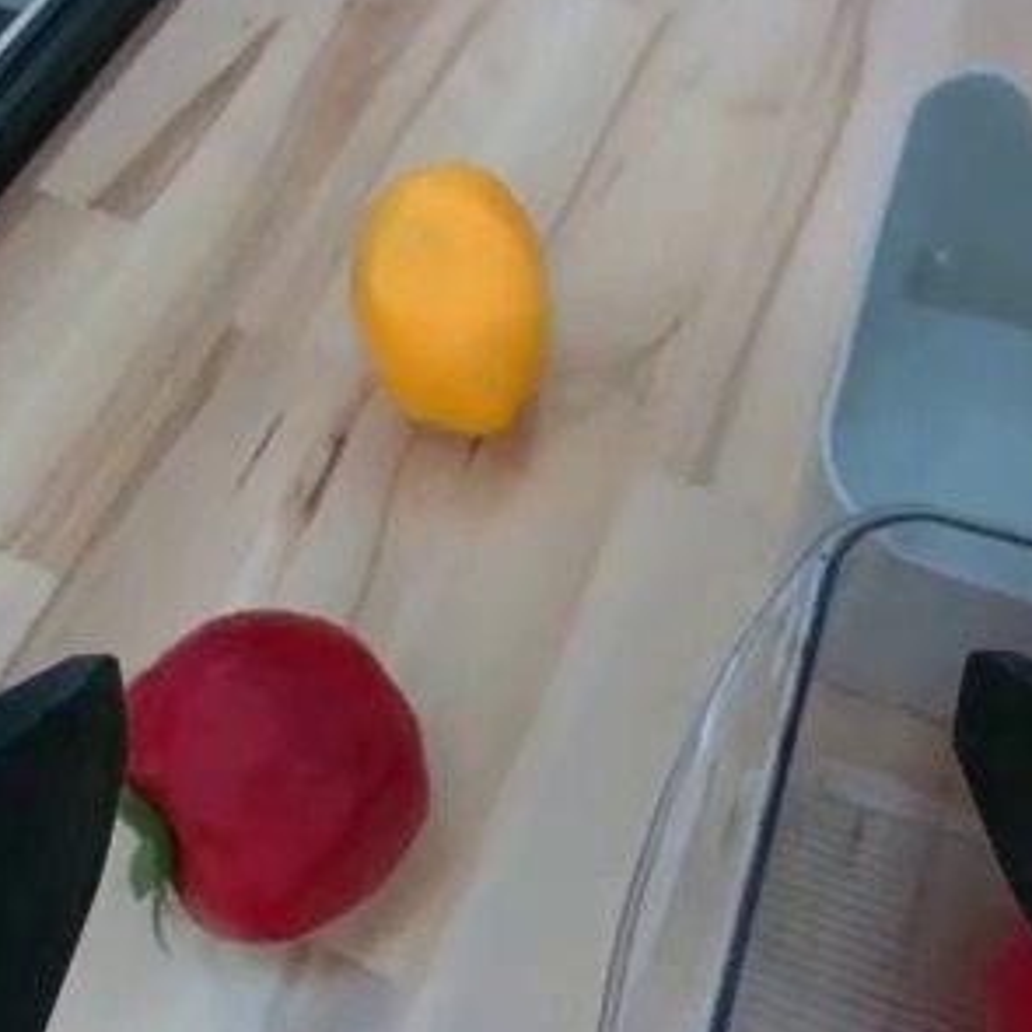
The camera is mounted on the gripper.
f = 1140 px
If the red toy tomato at <274, 802> and the orange fruit at <446, 278> were both pushed rightward across the camera's view, which of the orange fruit at <446, 278> or the red toy tomato at <274, 802> would be in the lead?
The orange fruit
If the orange fruit at <446, 278> were turned to face away from the red toy tomato at <274, 802>, which way would it face in the image, left or right?
Right
